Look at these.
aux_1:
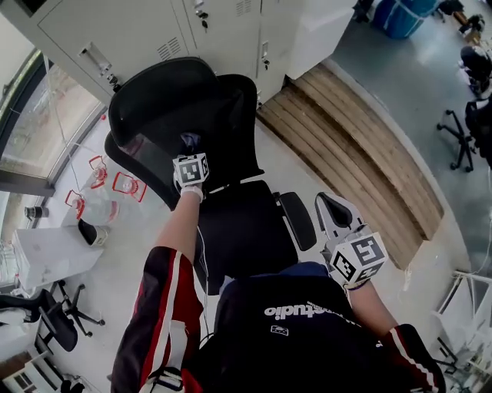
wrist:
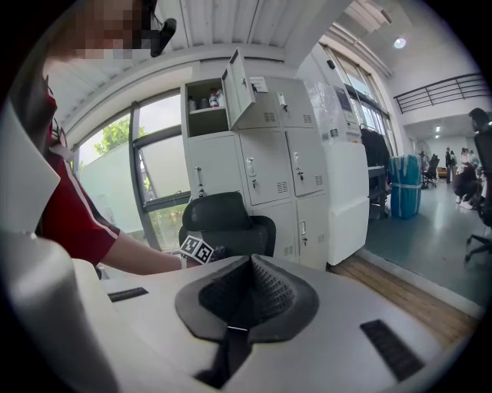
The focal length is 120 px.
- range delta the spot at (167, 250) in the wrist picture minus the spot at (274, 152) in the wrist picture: 68 cm.
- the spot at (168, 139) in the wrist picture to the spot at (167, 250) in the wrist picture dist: 147 cm.
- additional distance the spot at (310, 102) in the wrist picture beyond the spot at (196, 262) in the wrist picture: 36 cm.
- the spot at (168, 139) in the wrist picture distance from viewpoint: 120 cm.
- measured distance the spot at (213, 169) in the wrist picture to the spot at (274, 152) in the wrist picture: 37 cm.
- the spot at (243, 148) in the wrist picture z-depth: 62 cm.
